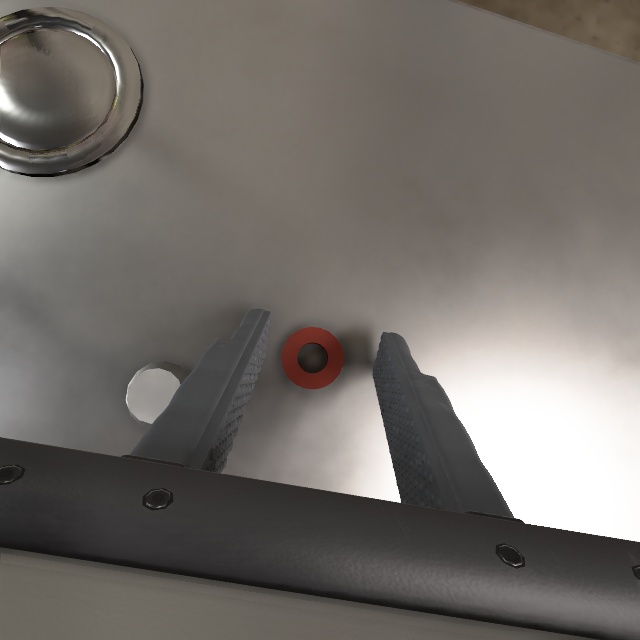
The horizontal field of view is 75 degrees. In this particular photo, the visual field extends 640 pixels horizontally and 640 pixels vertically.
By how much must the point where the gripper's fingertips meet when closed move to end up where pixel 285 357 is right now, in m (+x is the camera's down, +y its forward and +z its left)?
(0.008, 0.008, 0.019)

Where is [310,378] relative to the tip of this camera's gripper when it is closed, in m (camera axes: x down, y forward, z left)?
(0.018, 0.007, 0.006)

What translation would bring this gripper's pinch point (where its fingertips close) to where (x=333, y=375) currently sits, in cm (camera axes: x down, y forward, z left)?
(1.7, 0.8, -0.5)

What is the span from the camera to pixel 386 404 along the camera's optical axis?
0.546 feet

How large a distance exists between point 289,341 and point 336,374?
3.0cm

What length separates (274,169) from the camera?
238 millimetres

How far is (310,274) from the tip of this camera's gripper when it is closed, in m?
0.043

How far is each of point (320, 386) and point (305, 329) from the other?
30mm

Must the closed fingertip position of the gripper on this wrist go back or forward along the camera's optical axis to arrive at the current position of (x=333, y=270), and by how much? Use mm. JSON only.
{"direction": "forward", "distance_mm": 24}

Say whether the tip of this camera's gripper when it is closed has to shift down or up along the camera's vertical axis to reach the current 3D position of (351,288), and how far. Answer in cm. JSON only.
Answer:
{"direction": "up", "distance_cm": 2.9}

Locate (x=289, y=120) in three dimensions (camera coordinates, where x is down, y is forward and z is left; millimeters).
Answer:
(-116, 244, 18)

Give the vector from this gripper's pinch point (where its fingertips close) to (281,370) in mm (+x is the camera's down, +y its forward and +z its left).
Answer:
(15, 13, 22)

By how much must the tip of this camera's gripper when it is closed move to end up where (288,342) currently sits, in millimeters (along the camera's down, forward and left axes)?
(0, 9, 18)

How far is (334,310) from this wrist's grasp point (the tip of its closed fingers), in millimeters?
27

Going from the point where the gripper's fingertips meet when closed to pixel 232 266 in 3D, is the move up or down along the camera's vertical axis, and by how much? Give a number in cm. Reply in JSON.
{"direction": "up", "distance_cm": 4.1}

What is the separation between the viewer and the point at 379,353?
0.199 m

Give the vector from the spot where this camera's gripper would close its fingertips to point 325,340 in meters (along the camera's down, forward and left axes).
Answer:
(-0.001, 0.010, -0.001)

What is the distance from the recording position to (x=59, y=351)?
0.215 meters

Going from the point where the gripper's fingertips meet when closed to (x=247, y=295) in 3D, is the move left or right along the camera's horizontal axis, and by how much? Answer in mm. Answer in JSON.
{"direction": "left", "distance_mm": 41}

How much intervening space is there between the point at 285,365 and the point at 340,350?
3.0 cm
